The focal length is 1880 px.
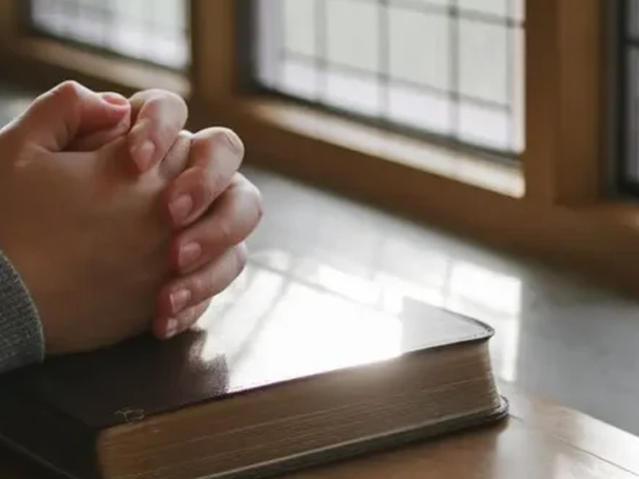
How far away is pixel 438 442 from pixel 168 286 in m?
0.18

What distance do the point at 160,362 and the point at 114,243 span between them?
2.9 inches

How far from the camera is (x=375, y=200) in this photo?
2.26m

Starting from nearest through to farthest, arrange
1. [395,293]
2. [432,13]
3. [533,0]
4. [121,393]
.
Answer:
[121,393] → [395,293] → [533,0] → [432,13]

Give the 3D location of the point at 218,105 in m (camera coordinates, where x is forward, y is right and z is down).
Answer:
(2.61, -0.14, -0.19)

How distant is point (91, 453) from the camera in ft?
3.12

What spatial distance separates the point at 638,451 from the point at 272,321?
0.23 meters

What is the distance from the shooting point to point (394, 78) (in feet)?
7.74

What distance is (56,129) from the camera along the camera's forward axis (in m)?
1.10

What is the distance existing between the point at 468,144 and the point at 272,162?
382 mm

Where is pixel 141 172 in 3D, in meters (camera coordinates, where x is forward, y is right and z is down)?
(1.10, -0.10, -0.04)

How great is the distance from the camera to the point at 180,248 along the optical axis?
3.56 feet

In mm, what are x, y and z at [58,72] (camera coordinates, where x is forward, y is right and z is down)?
(3118, -432, -277)

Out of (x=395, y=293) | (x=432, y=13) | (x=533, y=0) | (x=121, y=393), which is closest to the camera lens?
(x=121, y=393)

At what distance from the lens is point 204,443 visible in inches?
38.3

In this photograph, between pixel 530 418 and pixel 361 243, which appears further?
pixel 361 243

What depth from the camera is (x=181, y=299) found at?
3.57 ft

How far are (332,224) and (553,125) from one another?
1.13ft

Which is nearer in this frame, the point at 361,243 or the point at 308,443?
the point at 308,443

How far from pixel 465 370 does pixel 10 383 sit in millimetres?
253

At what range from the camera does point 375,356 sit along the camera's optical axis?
1022mm

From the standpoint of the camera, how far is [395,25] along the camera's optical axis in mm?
2344

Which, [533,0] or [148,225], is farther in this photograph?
[533,0]
